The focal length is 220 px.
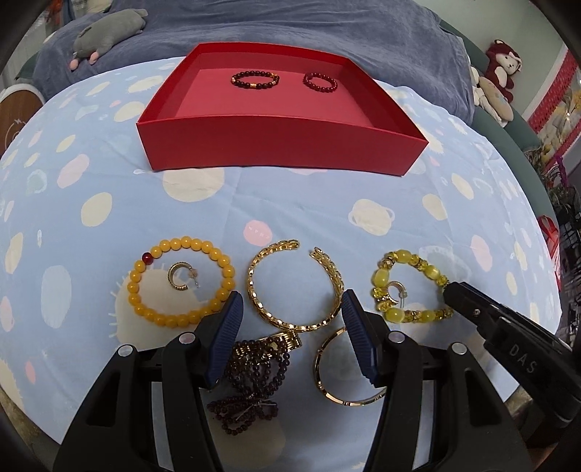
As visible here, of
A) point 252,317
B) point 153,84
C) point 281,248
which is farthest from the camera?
point 153,84

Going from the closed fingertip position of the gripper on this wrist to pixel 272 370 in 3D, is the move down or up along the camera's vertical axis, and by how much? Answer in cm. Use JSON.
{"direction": "down", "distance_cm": 3.8}

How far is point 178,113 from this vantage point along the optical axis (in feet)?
0.629

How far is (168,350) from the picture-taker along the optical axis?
7.0 centimetres

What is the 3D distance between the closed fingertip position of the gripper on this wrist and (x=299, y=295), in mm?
6

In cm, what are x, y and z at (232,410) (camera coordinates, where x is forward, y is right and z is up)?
(8.8, -3.1, -9.1)

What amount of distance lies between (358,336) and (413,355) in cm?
2.9

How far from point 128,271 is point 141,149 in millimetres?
120

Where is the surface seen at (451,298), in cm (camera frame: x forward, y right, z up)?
(13.3, 12.1, -4.8)

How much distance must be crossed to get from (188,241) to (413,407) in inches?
5.50

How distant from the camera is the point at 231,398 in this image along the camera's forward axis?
93 mm

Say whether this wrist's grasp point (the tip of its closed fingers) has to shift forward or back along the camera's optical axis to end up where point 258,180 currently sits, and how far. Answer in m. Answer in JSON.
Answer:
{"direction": "forward", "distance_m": 0.036}

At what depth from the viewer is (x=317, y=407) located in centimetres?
10.0

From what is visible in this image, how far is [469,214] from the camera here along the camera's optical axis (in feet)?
0.685

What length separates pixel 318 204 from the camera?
16.6 centimetres

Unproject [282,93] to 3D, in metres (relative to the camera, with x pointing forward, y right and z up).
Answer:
(0.245, -0.011, 0.182)

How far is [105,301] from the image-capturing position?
10.2cm

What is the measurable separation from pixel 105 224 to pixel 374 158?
0.227 m

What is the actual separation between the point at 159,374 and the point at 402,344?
0.094 metres

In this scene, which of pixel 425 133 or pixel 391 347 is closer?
pixel 391 347

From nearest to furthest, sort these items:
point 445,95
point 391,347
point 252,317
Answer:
point 391,347
point 252,317
point 445,95

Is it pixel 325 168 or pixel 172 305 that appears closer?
pixel 172 305

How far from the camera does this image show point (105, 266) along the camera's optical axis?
4.38 inches

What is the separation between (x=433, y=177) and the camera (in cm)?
22.2

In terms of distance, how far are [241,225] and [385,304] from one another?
0.360 feet

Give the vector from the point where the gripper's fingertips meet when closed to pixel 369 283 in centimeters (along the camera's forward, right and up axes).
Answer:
(1.2, 5.4, 0.3)

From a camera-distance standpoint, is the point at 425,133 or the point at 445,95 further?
the point at 445,95
